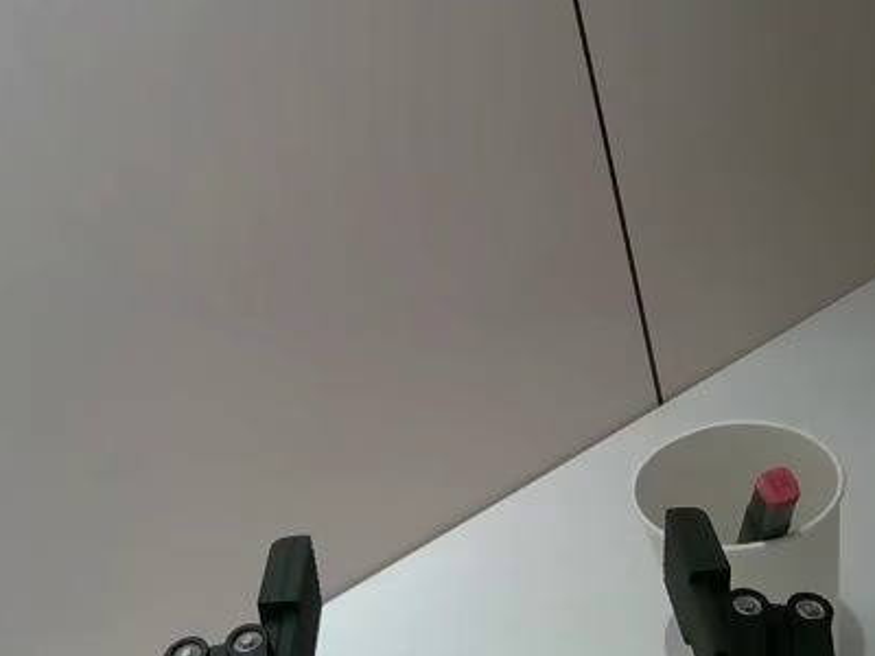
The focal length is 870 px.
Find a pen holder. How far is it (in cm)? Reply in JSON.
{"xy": [714, 458], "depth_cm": 38.7}
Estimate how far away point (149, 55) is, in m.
0.43
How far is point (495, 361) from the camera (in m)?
0.56
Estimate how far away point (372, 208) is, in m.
0.50
